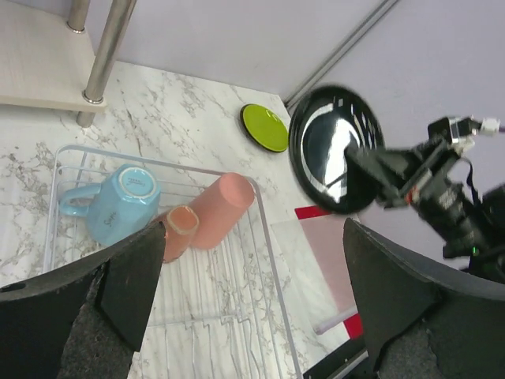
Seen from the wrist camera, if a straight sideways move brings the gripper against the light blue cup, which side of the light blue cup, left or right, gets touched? right
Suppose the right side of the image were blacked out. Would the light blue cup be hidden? no
